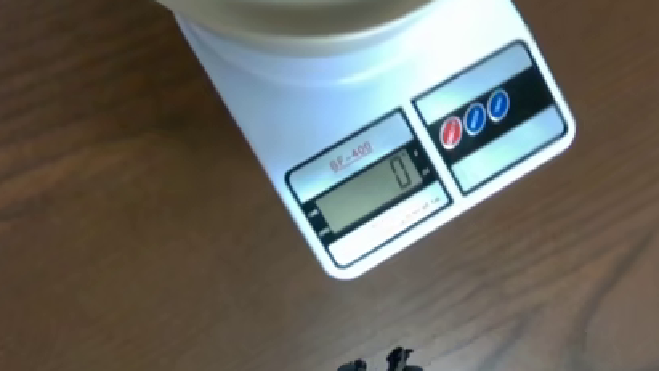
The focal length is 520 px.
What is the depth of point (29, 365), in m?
0.256
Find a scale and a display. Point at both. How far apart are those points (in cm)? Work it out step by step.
Scale: at (400, 127), depth ~ 25.9 cm
Display: at (356, 199), depth ~ 25.8 cm
Offset in the image plane ~ 4.2 cm
Depth offset = 25.9 - 25.8 = 0.1 cm
Distance = sqrt(offset in the image plane**2 + depth offset**2) = sqrt(4.2**2 + 0.1**2) = 4.2 cm
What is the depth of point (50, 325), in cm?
25.8
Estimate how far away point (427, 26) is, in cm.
26.0
